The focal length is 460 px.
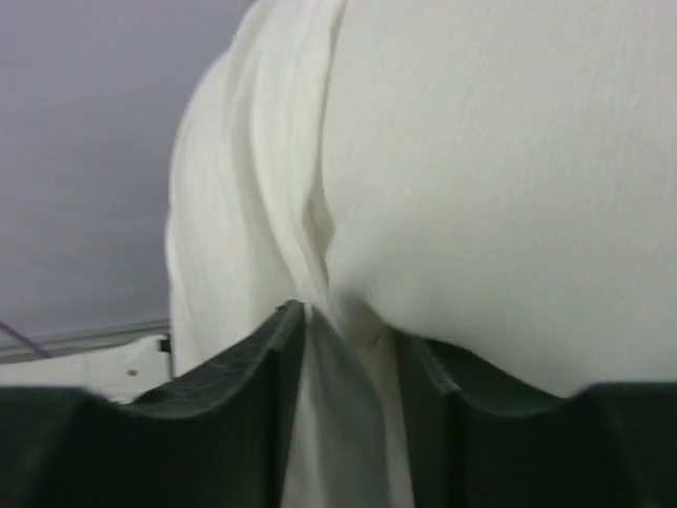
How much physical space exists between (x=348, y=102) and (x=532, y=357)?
85 millimetres

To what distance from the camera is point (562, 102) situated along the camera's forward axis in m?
0.111

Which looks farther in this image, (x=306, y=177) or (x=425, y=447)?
(x=306, y=177)

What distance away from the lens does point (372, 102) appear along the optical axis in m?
0.130

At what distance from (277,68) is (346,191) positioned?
51 mm

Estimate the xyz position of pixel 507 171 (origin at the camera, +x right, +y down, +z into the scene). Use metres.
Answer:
(0.042, -0.020, 0.112)

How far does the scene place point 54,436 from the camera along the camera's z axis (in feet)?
0.109

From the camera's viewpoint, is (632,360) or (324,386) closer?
(632,360)

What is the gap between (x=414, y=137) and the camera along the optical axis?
0.123m

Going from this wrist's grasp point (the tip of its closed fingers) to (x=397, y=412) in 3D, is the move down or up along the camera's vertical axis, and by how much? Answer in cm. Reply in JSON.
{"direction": "down", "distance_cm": 2.9}

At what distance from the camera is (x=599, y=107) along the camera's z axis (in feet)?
0.355

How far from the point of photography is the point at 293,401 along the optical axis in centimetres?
12.6

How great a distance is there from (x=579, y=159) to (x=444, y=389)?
68mm

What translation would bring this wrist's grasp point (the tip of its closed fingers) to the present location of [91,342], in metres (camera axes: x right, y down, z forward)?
(-0.383, 0.118, 0.569)

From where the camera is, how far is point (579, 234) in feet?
0.347

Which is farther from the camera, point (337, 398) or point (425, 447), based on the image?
point (337, 398)

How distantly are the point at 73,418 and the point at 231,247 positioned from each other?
12.6cm

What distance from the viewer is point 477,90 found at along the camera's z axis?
119mm

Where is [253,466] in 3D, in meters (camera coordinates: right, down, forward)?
(-0.015, 0.037, 0.079)

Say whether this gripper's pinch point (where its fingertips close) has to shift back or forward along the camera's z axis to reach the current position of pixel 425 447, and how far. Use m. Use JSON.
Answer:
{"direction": "back", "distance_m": 0.058}

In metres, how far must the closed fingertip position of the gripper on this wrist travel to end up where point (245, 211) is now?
0.047

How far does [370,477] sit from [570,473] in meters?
0.114

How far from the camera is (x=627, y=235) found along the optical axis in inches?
4.05

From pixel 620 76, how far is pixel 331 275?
3.53 inches

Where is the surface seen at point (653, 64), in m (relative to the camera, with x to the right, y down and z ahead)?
(0.076, -0.046, 0.107)
